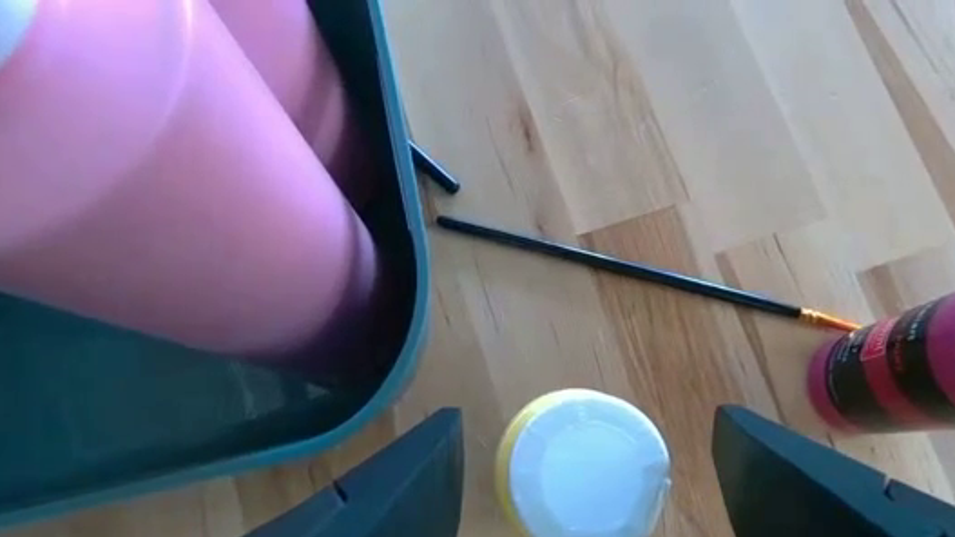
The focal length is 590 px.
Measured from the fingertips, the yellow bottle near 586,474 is 1.7 centimeters away.
